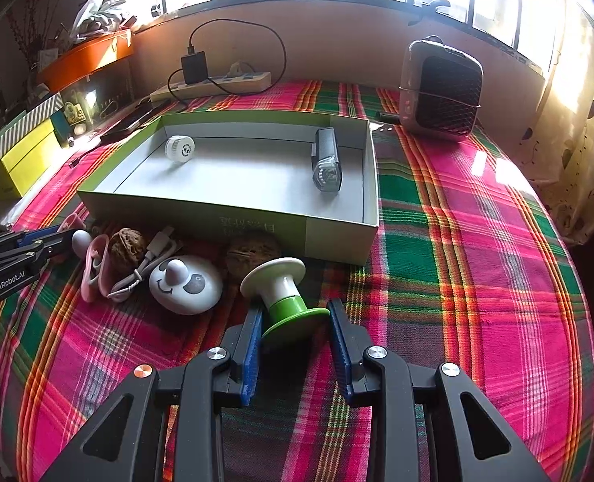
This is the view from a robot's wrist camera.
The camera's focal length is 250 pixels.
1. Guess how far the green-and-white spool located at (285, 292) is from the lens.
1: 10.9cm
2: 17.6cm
1
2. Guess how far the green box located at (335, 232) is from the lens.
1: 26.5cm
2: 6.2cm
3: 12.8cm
3
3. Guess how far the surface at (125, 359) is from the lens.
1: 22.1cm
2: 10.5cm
2
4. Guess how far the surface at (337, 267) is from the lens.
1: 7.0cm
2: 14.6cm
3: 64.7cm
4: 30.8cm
2
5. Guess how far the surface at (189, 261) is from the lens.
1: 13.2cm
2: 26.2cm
1
